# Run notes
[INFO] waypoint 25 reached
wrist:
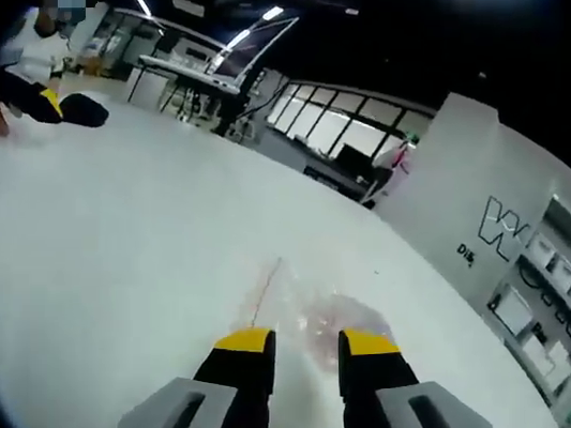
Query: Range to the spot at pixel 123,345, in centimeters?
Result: 7.1 cm
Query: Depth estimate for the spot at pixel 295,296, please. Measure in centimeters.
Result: 17.7 cm
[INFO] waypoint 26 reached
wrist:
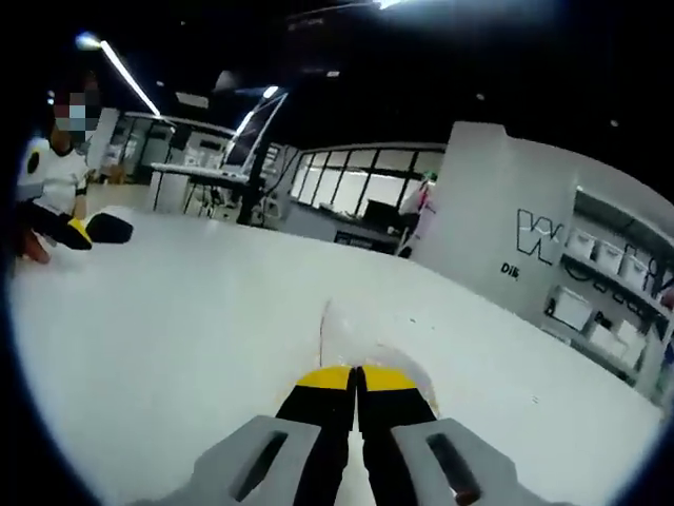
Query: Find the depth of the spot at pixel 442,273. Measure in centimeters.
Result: 254.4 cm
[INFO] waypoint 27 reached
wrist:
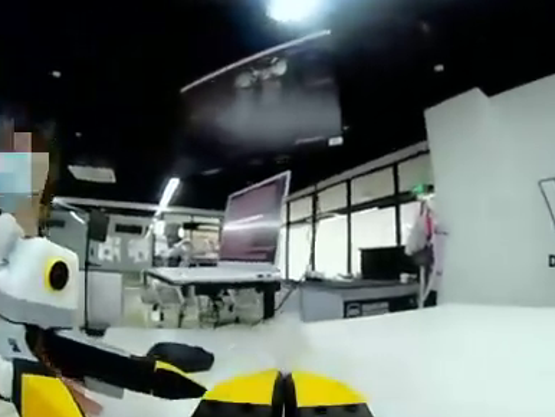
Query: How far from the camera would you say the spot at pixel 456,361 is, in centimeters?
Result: 36.6 cm
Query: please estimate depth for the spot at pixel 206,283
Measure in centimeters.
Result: 59.5 cm
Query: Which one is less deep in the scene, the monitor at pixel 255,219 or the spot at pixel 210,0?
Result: The monitor at pixel 255,219
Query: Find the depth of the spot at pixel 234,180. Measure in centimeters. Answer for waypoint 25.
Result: 34.3 cm
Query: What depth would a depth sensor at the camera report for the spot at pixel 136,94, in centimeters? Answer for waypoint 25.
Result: 253.9 cm
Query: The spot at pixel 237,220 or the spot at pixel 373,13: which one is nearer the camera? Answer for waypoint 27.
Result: The spot at pixel 237,220
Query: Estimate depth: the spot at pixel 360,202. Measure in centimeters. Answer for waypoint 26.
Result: 454.7 cm
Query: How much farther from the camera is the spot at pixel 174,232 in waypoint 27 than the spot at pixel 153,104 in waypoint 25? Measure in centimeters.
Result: 254.7 cm
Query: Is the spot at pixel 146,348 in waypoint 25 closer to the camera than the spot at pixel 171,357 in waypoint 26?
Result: Yes
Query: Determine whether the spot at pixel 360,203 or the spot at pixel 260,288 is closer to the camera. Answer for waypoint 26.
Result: The spot at pixel 260,288
